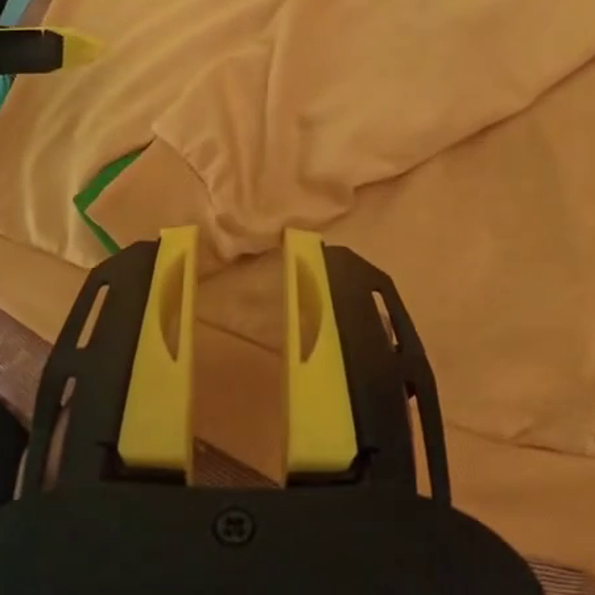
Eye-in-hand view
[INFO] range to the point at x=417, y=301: 7.7 in
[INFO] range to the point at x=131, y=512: 1.9 in
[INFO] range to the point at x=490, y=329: 7.2 in
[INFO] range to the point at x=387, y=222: 7.9 in
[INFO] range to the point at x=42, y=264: 10.5 in
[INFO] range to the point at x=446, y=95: 7.1 in
